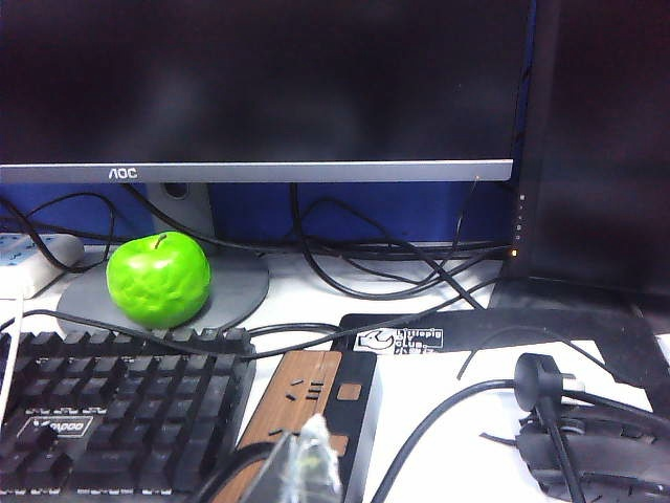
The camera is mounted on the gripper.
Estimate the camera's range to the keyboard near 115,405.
11.6 in

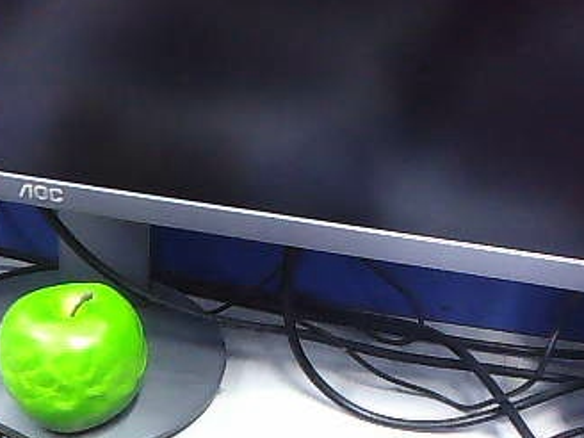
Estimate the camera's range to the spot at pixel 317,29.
14.6 in

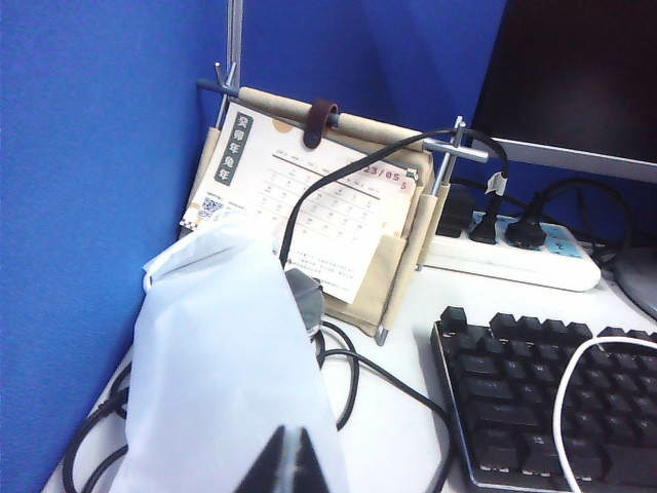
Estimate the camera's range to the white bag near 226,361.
9.5 in

